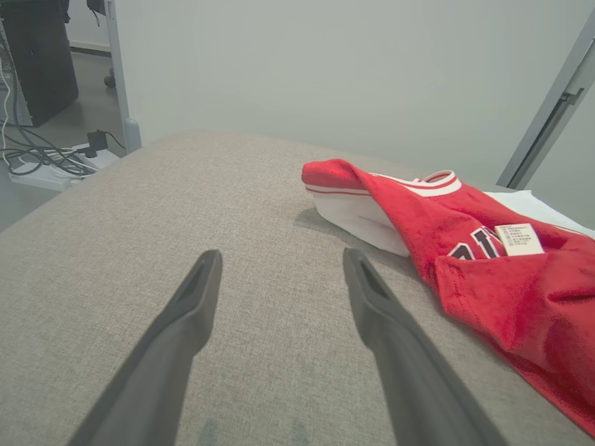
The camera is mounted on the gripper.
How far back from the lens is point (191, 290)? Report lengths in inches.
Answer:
Point (191, 290) sits about 3.3 inches away.
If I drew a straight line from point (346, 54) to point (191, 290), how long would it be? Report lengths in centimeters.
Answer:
I get 69.7 centimeters.
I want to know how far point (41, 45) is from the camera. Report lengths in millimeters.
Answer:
The depth is 1242 millimeters.
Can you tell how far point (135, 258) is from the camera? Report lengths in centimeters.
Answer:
23.0 centimeters.
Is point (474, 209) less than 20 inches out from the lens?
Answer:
yes
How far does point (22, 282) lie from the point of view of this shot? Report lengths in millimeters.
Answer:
I'd say 206 millimeters.
